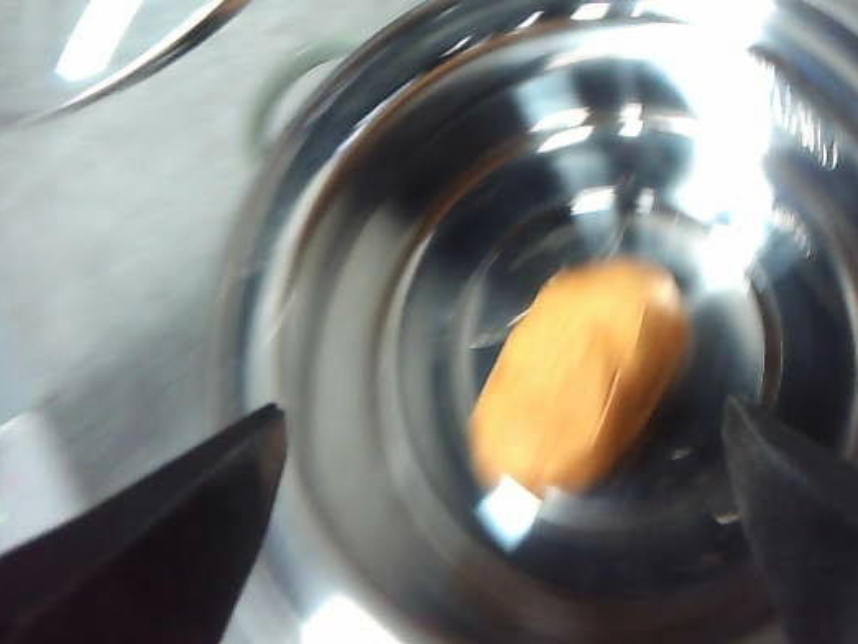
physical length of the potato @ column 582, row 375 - 9 cm
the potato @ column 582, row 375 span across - 6 cm
